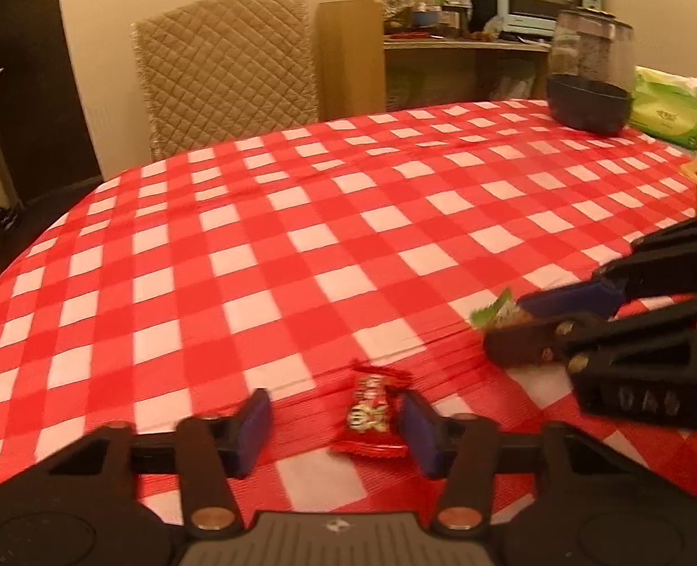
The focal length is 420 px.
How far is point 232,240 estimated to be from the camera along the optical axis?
0.277 m

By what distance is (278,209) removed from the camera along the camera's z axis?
308 millimetres

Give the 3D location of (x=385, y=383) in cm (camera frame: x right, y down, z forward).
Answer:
(1.5, 3.9, 16.1)

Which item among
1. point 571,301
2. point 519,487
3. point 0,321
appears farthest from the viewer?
point 0,321

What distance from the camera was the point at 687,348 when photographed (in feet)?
0.283

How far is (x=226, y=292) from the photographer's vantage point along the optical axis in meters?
0.235

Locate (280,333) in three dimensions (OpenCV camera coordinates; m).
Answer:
(-0.034, 0.025, 0.206)

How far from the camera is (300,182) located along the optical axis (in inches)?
13.47

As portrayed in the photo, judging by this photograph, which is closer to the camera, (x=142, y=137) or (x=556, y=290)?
(x=556, y=290)

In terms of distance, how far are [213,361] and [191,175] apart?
0.255m

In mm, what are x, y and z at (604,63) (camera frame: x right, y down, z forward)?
(314, -269, 393)

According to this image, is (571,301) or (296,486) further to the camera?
(571,301)

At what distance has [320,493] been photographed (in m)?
0.139

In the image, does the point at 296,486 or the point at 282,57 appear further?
the point at 282,57

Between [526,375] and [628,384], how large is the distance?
0.078m

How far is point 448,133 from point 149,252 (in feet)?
1.092

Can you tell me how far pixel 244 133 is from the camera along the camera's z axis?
3.165ft

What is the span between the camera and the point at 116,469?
6.9cm

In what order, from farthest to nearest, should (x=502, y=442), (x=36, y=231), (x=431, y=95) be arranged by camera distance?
(x=36, y=231)
(x=431, y=95)
(x=502, y=442)

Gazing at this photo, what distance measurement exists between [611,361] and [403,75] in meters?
1.325

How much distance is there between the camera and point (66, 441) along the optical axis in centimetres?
15.2

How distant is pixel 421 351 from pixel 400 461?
0.058m

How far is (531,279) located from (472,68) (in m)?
1.320
